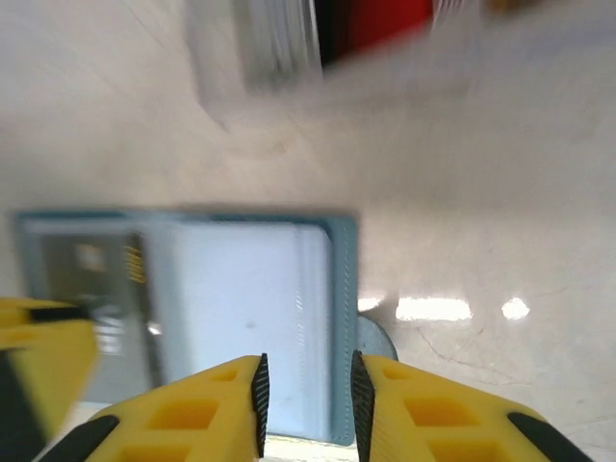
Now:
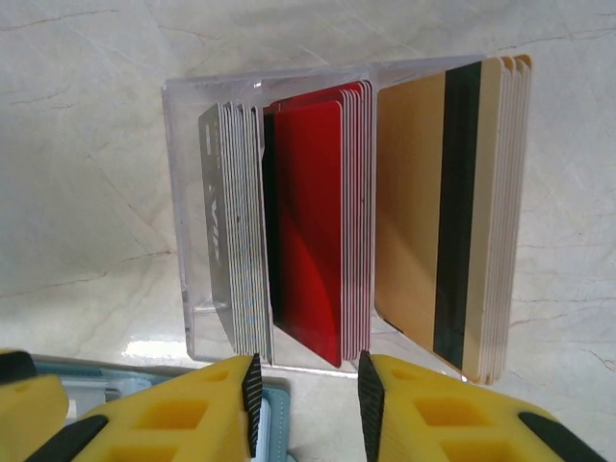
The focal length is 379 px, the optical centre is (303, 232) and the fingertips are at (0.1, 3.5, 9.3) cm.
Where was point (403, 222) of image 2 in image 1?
out of view
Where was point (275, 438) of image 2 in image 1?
[341, 286]
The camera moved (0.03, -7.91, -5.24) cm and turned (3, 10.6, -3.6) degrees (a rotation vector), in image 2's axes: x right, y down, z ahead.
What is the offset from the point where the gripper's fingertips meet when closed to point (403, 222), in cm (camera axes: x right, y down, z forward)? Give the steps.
In image 1: out of view, so can't triangulate
Estimated depth: about 12.8 cm
Right of the camera = (x - centre x) * depth / focal length = (403 - 303) * 12.8 / 379 = 3.4 cm
Down from the camera = (y - centre y) * depth / focal length = (222 - 232) * 12.8 / 379 = -0.3 cm
Offset = (right, down, depth) - fingertips = (3.4, -0.3, 12.8) - (0.1, 3.5, 9.3) = (3.3, -3.8, 3.5) cm
If I closed now, would that point be between the fingertips? no
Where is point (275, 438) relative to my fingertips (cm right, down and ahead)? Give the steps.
In image 1: (341, 286)
Lens distortion: small
Without the rotation = (341, 286) rotated by (-3, -10.6, 3.6) degrees = (267, 307)
Disparity in y = 307 - 438 = -131 px
Pixels from centre = 307 - 232 = 75 px
Depth = (focal length * move down - pixels from centre * move ahead) / disparity = (379 * (-7.91) - 75 * (-5.24)) / (-131) = (-2997.89 - (-393)) / (-131) = -2604.89 / (-131) = 19.9 cm
Right of the camera = (x - centre x) * depth / focal length = (275 - 303) * 19.9 / 379 = -1.5 cm
Down from the camera = (y - centre y) * depth / focal length = (438 - 232) * 19.9 / 379 = 10.8 cm
Offset = (right, down, depth) - fingertips = (-1.5, 10.8, 19.9) - (0.1, 3.5, 9.3) = (-1.6, 7.3, 10.6) cm
If I closed now, would that point be between the fingertips? no
